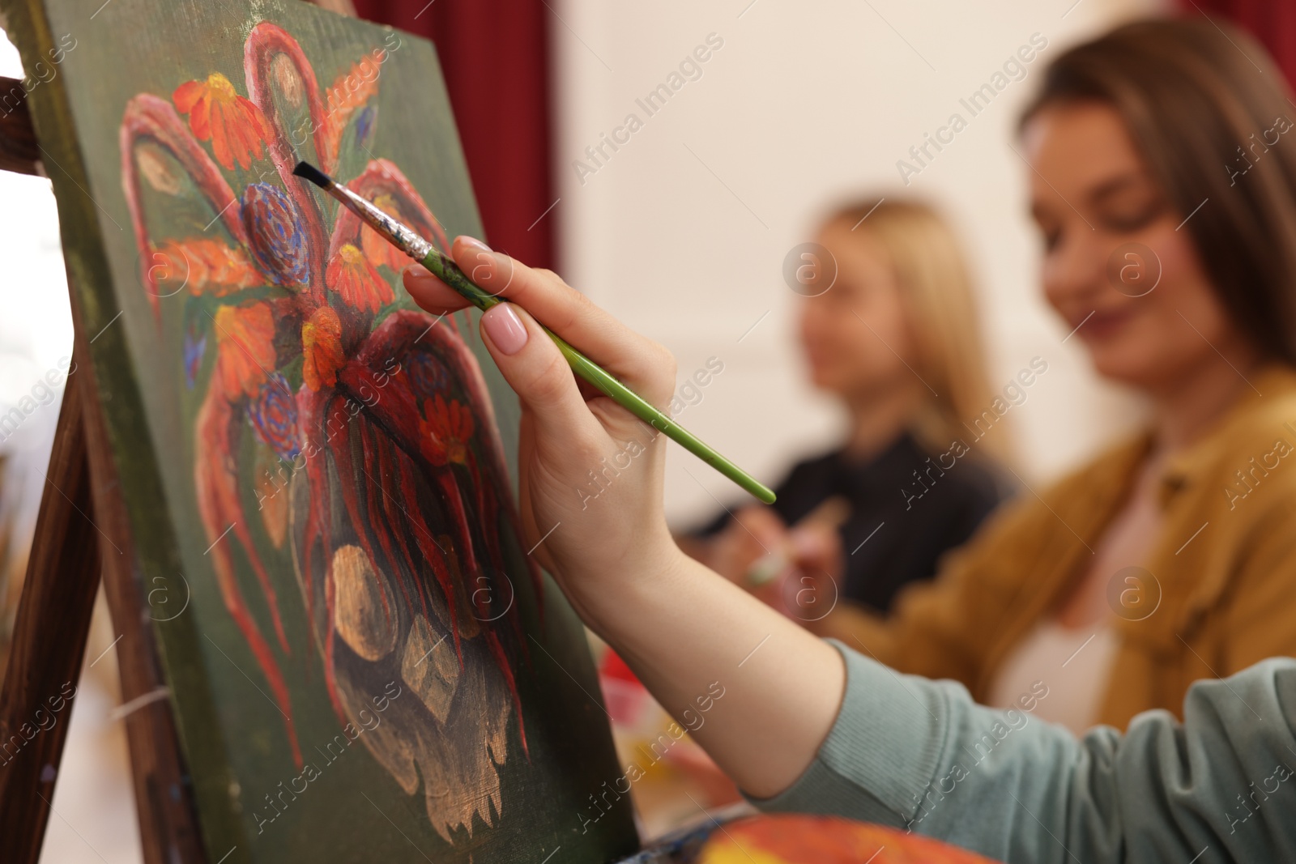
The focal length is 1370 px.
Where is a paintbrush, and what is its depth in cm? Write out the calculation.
Location: (488, 298)
Opposite edges: (297, 166), (771, 500)
Span in the image = √((771 - 297)² + (500 - 166)²) = 580 px
Actual span ≈ 17.5 cm
Depth = focal length · actual span / span in the image = 1370 · 17.5 / 580 = 41.3 cm
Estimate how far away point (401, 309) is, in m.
0.44
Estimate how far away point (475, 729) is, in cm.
41.5
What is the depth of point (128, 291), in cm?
34.1
